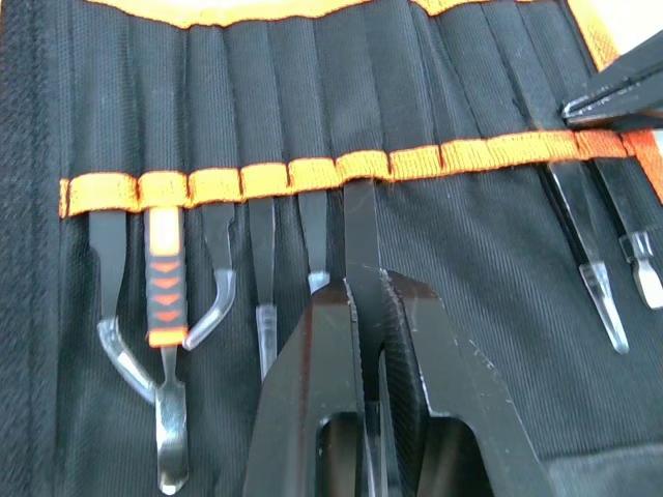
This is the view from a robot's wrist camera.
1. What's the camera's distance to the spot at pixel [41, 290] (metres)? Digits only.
0.098
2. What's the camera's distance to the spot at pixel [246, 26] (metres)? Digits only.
0.131
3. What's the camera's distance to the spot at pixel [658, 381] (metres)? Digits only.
0.108
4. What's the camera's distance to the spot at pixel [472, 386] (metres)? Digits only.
0.061
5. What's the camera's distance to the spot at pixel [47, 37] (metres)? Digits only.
0.116
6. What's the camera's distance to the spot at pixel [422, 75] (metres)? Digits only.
0.124
